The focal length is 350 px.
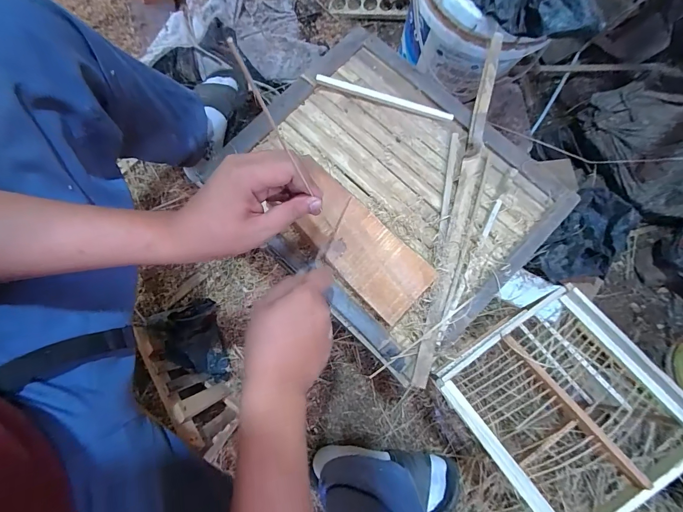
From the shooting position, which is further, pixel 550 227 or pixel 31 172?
pixel 550 227

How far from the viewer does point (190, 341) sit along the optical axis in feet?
2.278

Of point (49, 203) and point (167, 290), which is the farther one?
point (167, 290)

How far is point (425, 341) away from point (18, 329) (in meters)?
0.426

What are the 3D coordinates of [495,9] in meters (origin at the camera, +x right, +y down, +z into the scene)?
(0.240, -0.385, 0.544)

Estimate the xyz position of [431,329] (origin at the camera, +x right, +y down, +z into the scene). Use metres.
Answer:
(0.111, 0.090, 0.429)

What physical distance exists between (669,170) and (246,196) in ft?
3.206

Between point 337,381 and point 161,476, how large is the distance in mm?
435

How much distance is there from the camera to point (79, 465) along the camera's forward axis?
1.060 ft

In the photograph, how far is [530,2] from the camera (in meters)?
0.508

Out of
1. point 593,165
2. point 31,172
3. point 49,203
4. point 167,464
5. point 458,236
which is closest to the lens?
point 49,203

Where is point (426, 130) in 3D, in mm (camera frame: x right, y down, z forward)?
(124, -182, 506)

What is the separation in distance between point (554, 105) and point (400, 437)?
3.047 feet

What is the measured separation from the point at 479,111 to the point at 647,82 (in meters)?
0.732

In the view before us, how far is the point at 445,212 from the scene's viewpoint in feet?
1.536

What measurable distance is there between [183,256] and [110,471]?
0.227 m

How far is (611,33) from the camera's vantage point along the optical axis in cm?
94.8

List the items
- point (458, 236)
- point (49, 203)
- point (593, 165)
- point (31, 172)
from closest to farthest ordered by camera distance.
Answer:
point (49, 203) → point (31, 172) → point (458, 236) → point (593, 165)

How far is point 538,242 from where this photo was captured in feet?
1.506

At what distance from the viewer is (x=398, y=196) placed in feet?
1.573

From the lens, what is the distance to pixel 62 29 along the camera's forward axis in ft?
1.058

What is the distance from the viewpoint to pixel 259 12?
0.889 m

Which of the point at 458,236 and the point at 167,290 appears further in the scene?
the point at 167,290
